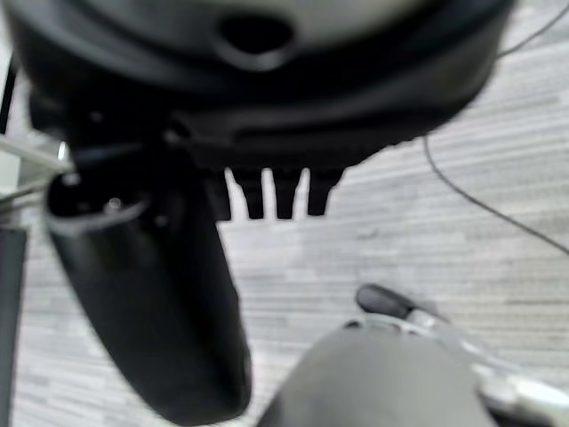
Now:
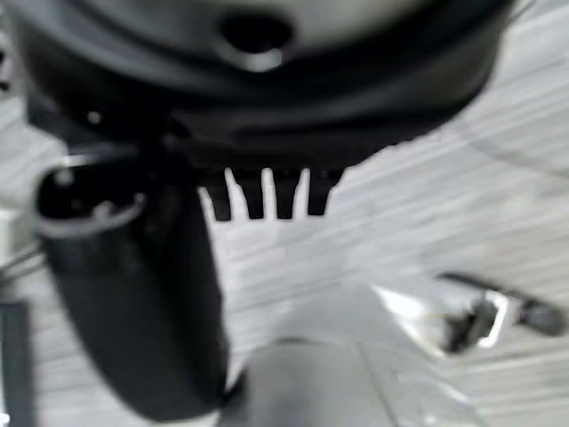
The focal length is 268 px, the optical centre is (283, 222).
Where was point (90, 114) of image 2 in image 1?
on the gripper
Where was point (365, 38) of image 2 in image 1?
on the gripper
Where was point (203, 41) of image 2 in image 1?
on the gripper
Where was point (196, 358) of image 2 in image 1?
on the gripper
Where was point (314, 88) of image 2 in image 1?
on the gripper
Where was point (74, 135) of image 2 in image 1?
on the gripper
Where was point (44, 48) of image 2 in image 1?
on the gripper
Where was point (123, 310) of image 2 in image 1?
on the gripper
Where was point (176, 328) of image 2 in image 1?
on the gripper
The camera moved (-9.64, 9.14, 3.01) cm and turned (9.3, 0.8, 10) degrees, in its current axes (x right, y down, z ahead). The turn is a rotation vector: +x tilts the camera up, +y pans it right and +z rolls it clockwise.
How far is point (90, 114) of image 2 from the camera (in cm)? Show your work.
Match in image 1: it moves with the camera, so can't triangulate
Depth ≈ 5.2 cm
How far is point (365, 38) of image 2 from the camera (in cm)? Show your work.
Match in image 1: it moves with the camera, so can't triangulate
Depth ≈ 4.7 cm
